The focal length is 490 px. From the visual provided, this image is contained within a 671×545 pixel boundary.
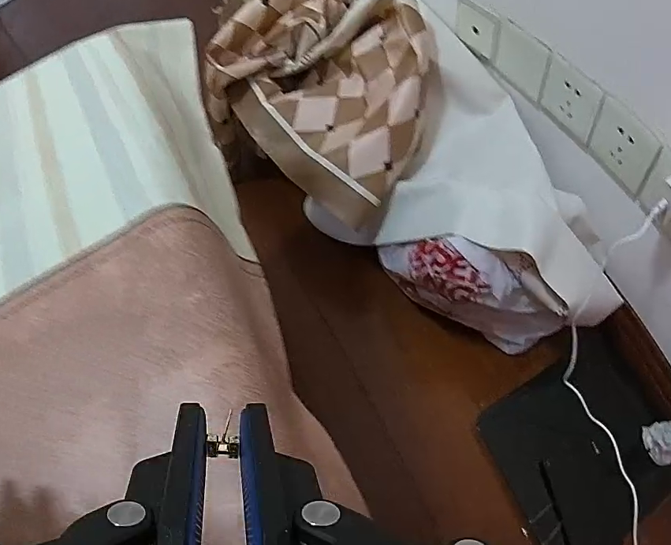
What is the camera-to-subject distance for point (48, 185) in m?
0.26

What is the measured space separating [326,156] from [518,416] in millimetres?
422

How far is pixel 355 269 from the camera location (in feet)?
2.42

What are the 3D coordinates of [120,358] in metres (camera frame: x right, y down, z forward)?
(-0.095, 0.039, 0.199)

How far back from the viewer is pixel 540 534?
1.659 ft

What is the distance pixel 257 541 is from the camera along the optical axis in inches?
2.92

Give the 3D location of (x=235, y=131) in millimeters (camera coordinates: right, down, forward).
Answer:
(-154, -228, 747)

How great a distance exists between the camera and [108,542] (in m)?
0.06

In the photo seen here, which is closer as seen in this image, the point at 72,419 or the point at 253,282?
the point at 72,419

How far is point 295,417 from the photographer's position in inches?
7.98

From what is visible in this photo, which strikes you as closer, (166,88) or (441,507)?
(166,88)

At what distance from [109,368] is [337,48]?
1.995ft

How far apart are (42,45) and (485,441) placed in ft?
5.61

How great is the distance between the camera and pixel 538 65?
0.55m

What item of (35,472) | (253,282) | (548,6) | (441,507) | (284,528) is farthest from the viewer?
(441,507)

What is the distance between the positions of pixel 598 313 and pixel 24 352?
22.20 inches

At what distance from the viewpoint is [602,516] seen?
504 mm

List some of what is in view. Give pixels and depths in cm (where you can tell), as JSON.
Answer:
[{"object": "blanket", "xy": [107, 310], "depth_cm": 21.3}, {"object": "small gold earring", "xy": [222, 446]}, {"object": "black case", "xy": [572, 468], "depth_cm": 54.0}, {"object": "white bag", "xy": [485, 199], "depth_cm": 53.3}]
